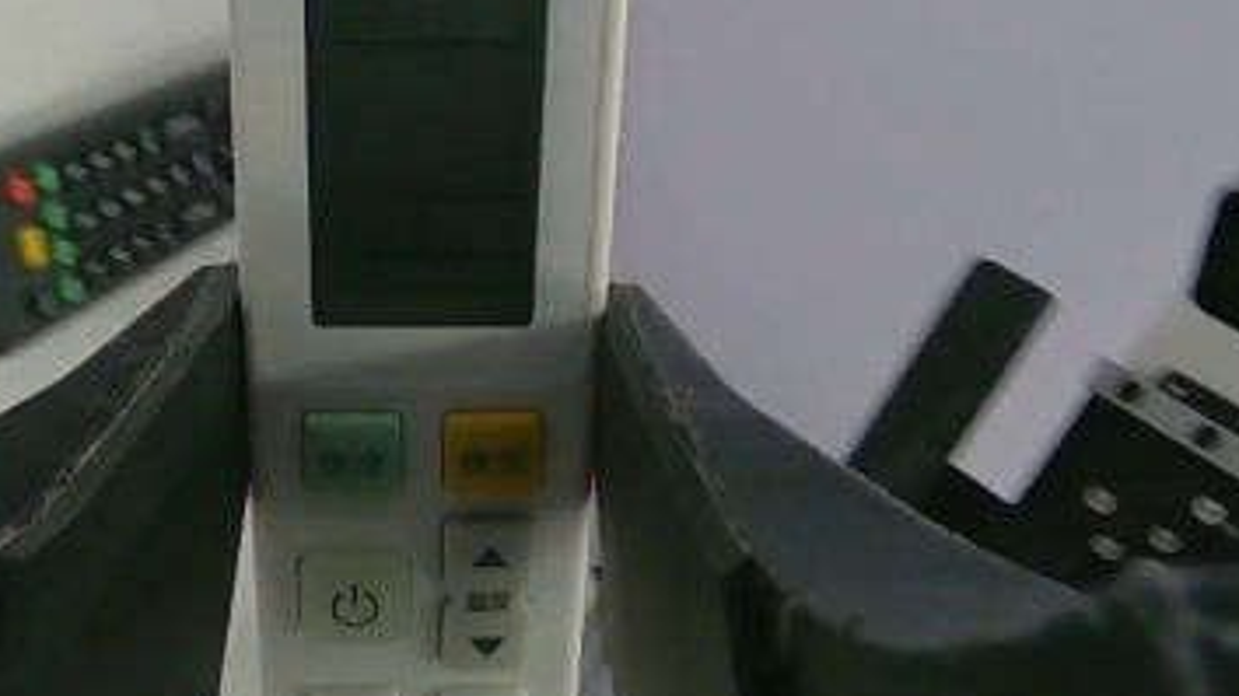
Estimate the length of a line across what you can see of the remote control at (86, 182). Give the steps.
Actual span ≈ 4.6 cm
Opposite edges: (63, 123), (125, 279)
Span in the image = √((125 − 63)² + (279 − 123)²) = 168 px
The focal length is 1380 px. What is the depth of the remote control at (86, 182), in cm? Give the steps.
Depth = focal length × actual span / span in the image = 1380 × 4.6 / 168 = 37.8 cm
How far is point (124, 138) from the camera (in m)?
0.376
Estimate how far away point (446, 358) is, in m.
0.131
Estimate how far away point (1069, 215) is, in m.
0.788
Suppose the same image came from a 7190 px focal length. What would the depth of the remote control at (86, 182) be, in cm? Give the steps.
Depth = focal length × actual span / span in the image = 7190 × 4.6 / 168 = 196.9 cm
